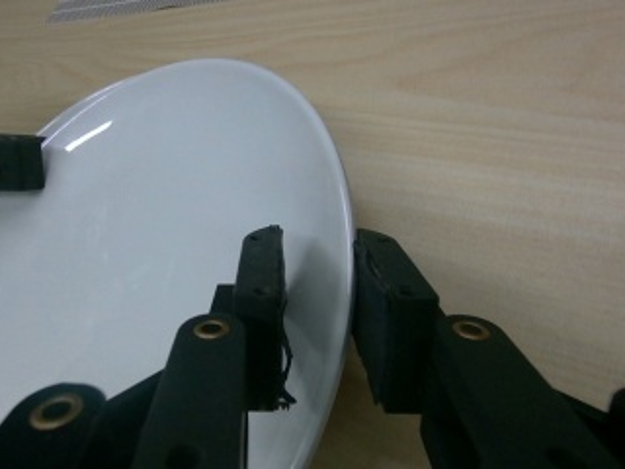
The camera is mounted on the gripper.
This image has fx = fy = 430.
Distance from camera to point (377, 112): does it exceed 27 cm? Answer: No.
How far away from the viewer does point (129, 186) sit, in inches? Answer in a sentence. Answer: The range from the camera to point (129, 186) is 7 in.
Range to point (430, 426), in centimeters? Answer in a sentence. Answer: Relative to the camera, point (430, 426) sits at a depth of 7 cm.
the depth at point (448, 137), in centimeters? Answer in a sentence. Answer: The camera sees point (448, 137) at a depth of 15 cm.
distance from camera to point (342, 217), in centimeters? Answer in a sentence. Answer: Measured from the camera, point (342, 217) is 10 cm away.
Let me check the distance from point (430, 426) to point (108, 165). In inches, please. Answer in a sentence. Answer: The distance separating point (430, 426) and point (108, 165) is roughly 7 in.
